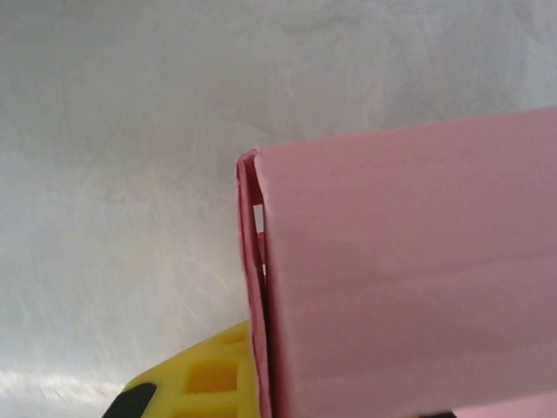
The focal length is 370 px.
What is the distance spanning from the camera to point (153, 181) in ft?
0.474

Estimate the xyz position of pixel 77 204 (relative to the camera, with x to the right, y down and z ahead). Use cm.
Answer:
(-7.5, -0.2, 13.4)

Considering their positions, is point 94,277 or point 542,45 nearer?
point 94,277

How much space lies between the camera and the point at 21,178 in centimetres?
12.5

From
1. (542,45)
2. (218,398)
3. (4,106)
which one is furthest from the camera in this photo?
(542,45)

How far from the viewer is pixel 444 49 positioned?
0.202m

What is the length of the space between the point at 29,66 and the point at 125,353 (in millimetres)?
114

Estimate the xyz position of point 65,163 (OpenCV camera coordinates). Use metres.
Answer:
(-0.078, -0.016, 0.130)

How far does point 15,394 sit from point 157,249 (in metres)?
0.073

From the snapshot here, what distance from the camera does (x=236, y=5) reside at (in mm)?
149

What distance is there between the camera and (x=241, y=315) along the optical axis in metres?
0.170

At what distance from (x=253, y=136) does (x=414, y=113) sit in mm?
95

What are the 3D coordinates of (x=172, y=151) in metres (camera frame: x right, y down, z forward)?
(-0.043, -0.023, 0.146)

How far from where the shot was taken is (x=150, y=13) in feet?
0.444

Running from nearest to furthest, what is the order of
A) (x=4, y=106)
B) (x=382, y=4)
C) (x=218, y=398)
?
1. (x=218, y=398)
2. (x=4, y=106)
3. (x=382, y=4)

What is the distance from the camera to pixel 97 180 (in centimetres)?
13.6

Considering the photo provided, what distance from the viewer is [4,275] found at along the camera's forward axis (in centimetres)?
12.7

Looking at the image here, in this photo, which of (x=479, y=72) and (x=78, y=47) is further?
(x=479, y=72)

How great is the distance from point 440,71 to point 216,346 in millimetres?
194

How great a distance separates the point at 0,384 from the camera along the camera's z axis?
0.429 ft

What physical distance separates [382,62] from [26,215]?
17.2cm

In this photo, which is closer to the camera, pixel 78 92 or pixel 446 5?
pixel 78 92

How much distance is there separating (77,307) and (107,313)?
1.1cm
